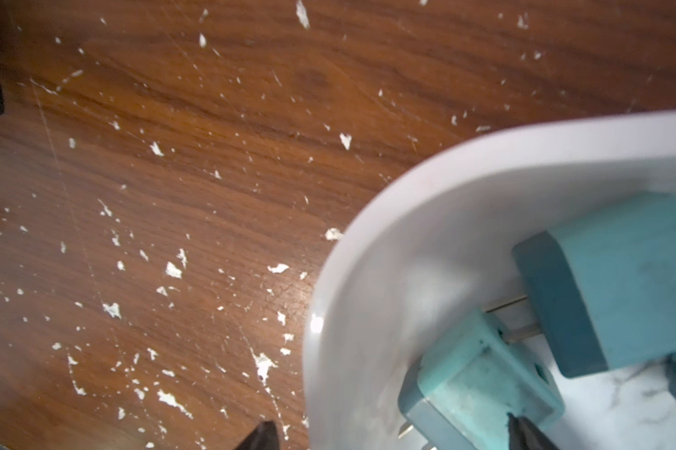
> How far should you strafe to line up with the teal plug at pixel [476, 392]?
3.4 cm to the right
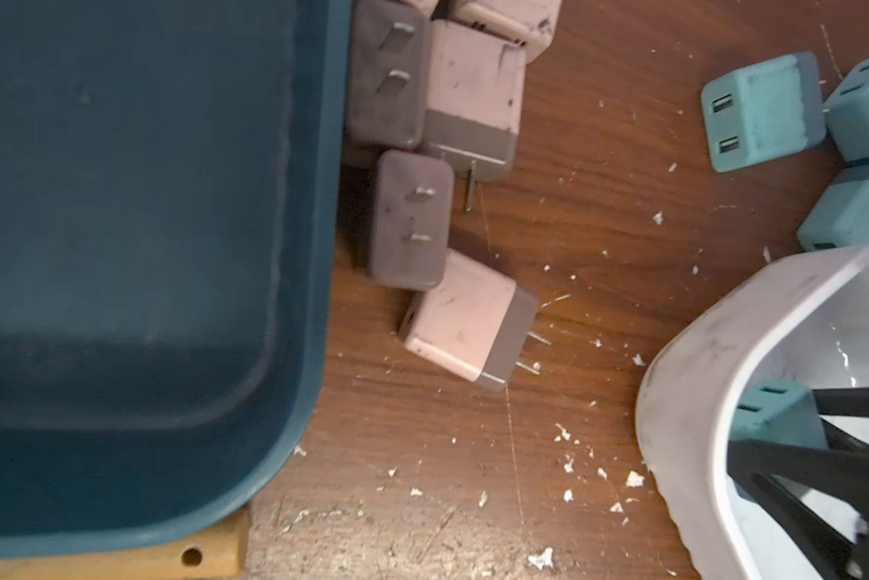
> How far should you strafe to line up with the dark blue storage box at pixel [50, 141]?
13.6 cm to the left
